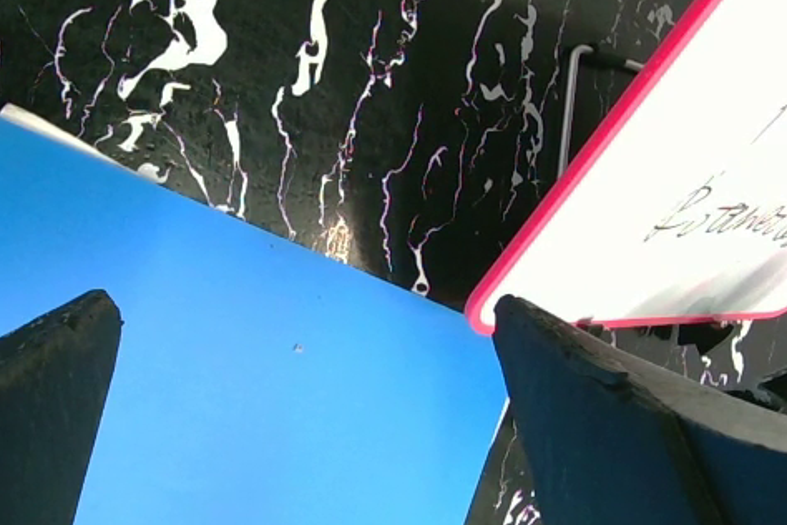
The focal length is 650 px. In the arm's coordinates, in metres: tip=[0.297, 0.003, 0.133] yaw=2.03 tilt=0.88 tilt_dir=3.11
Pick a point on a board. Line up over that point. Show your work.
Board: at (303, 411)
Spot straight below the gripper: (159, 234)
Gap right in the picture ≈ 0.064 m
Gap up in the picture ≈ -0.084 m
Picture right, in the arm's axes = (cos(yaw), sin(yaw)) = (cos(2.03), sin(2.03)) = (-0.443, 0.896)
Picture up, in the arm's axes = (-sin(yaw), cos(yaw)) = (-0.896, -0.443)
Move = gap right × picture right + gap up × picture up = 0.064 × (-0.443, 0.896) + (-0.084) × (-0.896, -0.443) = (0.047, 0.095) m
Goal = tip + move = (0.297, 0.003) + (0.047, 0.095) = (0.344, 0.098) m
Length of the move = √(0.047² + 0.095²) = 0.106 m
Already lined up (within 0.02 m)? 0.106 ≥ 0.02, so no
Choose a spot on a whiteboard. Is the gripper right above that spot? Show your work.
Whiteboard: at (698, 210)
Spot straight below the gripper: (159, 234)
Gap right in the picture ≈ 0.238 m
Gap up in the picture ≈ 0.007 m
Picture right, in the arm's axes = (cos(yaw), sin(yaw)) = (cos(2.03), sin(2.03)) = (-0.443, 0.896)
Picture up, in the arm's axes = (-sin(yaw), cos(yaw)) = (-0.896, -0.443)
Move = gap right × picture right + gap up × picture up = 0.238 × (-0.443, 0.896) + 0.007 × (-0.896, -0.443) = (-0.112, 0.210) m
Goal = tip + move = (0.297, 0.003) + (-0.112, 0.210) = (0.185, 0.213) m
Length of the move = √((-0.112)² + 0.210²) = 0.238 m
Lined up (within 0.02 m)? 0.238 ≥ 0.02, so no
